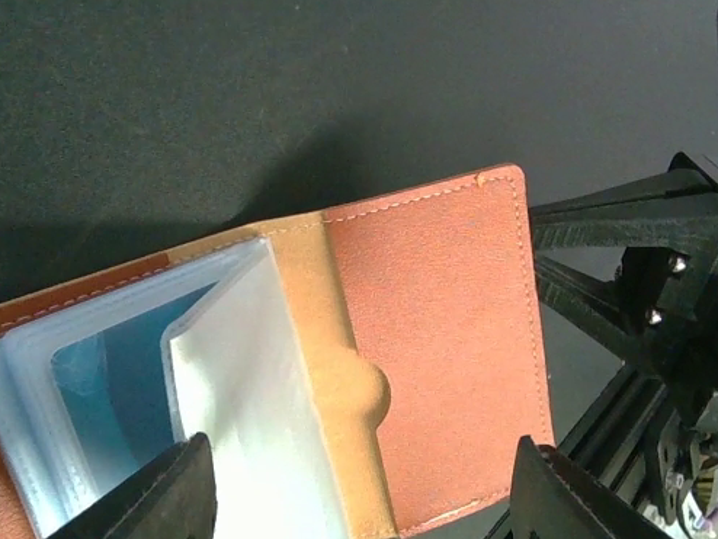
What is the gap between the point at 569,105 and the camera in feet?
0.927

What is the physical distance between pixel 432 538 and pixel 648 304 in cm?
11.4

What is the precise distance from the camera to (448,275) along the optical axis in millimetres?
156

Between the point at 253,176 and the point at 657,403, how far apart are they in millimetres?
322

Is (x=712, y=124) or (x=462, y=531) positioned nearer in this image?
(x=462, y=531)

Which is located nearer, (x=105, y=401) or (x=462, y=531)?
(x=105, y=401)

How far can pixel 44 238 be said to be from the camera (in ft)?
0.383

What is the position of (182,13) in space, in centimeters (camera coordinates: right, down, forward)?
(-4.3, -6.2, 13.8)

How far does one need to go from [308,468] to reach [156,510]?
8.1cm

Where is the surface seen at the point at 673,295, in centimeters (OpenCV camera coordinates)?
(10.4, 0.9, 18.7)

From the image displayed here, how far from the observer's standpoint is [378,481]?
166mm

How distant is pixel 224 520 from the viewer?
4.40 inches

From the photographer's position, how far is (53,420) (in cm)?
10.3

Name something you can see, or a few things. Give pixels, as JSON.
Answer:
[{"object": "clear pockets", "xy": [243, 446]}]

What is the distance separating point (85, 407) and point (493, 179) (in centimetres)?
11.1

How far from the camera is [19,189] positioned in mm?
114

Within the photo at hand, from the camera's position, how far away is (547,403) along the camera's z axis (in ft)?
0.578

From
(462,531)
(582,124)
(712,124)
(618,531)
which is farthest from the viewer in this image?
(712,124)
